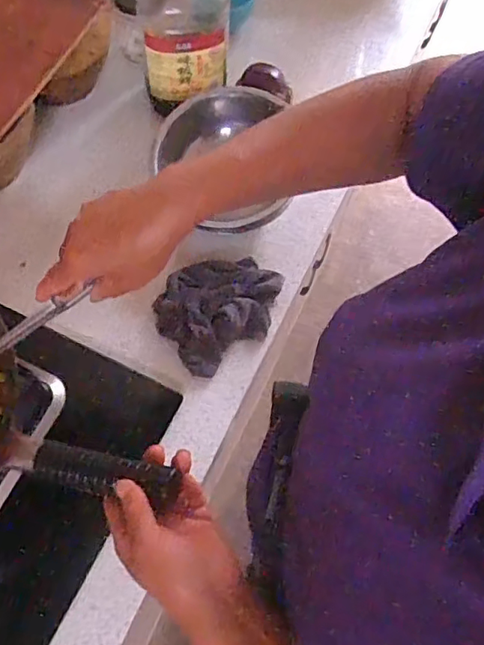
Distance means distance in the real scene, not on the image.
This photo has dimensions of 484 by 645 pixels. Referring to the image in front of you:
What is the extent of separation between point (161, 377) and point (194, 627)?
340mm

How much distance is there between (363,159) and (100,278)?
0.696ft

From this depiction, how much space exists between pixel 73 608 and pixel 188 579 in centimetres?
26.4

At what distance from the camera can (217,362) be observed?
67.0 centimetres

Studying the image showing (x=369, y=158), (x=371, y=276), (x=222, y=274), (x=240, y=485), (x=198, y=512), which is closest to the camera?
(x=369, y=158)

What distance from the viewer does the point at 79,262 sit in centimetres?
39.4

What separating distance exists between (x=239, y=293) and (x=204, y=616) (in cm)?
39.5

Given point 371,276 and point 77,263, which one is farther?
point 371,276

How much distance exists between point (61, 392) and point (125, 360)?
86 millimetres

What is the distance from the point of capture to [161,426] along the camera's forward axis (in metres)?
0.640

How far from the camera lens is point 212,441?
2.074 ft

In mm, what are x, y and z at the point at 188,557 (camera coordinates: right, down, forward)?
(-39, 166, 383)

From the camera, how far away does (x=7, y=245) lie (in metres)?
0.835

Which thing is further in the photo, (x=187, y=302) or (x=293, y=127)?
(x=187, y=302)

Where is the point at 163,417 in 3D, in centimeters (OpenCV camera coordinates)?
(-9.5, 11.4, 64.4)

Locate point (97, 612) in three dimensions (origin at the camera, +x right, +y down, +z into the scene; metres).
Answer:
(-0.152, 0.302, 0.560)

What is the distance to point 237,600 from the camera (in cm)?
37.1

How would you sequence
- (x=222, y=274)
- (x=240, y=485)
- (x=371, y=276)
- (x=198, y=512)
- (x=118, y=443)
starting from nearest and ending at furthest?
(x=198, y=512) → (x=118, y=443) → (x=222, y=274) → (x=240, y=485) → (x=371, y=276)

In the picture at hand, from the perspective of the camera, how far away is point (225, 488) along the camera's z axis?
1.290 m

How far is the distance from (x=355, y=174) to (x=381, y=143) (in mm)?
29

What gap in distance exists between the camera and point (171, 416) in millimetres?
646

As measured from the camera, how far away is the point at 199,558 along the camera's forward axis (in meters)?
0.385

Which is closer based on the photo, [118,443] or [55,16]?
[118,443]
